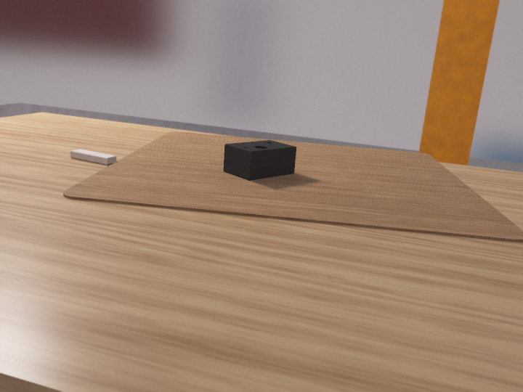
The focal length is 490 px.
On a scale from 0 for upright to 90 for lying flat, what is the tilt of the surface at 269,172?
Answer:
0°
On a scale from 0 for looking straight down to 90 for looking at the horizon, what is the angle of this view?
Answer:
74°
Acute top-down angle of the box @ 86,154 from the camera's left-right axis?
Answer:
25°
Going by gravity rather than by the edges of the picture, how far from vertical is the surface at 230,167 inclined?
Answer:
0°
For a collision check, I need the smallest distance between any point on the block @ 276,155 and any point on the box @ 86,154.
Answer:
13.4 cm
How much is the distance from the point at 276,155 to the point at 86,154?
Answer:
23.4 cm
